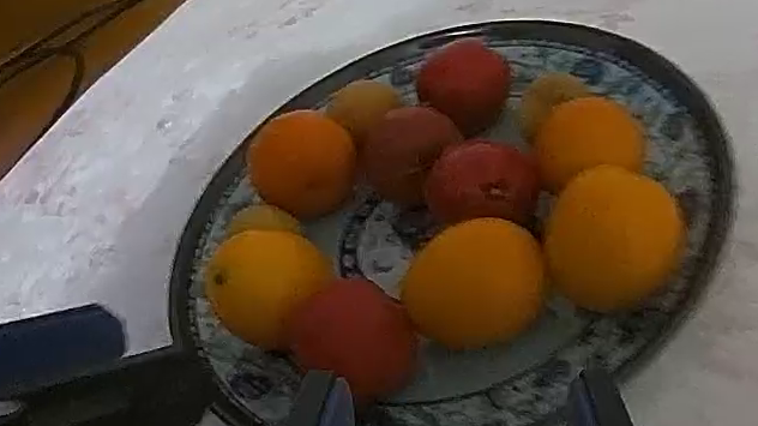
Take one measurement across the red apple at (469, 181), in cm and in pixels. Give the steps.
True size ≈ 3.1 cm
Endpoints: (426, 181), (540, 182)
Size in the image = √((540 - 426)² + (182 - 181)²) = 114 px
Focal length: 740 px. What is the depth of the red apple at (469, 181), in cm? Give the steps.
Depth = focal length × true size / size in the image = 740 × 3.1 / 114 = 20.1 cm
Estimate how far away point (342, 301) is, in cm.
17.9
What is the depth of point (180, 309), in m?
0.215
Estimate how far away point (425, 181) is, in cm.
22.3
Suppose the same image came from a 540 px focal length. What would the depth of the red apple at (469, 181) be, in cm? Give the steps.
Depth = focal length × true size / size in the image = 540 × 3.1 / 114 = 14.7 cm
